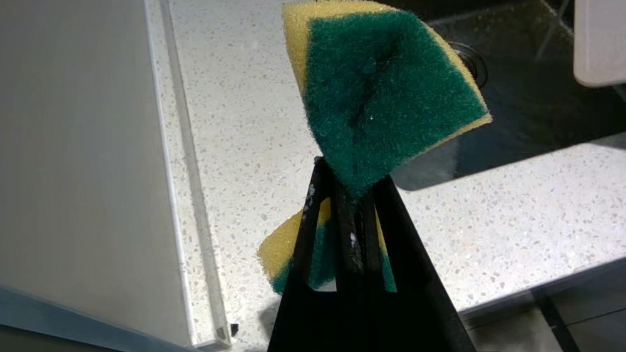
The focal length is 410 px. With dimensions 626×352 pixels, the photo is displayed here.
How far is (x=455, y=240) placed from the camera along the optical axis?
31.5cm

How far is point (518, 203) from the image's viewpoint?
32.7 cm

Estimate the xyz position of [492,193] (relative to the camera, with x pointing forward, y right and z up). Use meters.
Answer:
(0.332, 0.147, -0.014)

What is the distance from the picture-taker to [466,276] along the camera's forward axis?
11.88 inches

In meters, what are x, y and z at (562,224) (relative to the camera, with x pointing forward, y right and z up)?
(0.317, 0.197, -0.038)

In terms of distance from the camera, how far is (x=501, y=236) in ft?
1.03

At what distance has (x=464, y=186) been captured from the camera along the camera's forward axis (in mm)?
334

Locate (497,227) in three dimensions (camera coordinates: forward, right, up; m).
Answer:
(0.318, 0.146, -0.040)

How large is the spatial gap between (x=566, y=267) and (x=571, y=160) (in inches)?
3.80

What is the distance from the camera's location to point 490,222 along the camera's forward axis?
1.051 feet

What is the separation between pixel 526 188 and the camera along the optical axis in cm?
33.2

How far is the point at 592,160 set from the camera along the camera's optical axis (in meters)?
0.34

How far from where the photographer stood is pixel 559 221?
12.53 inches
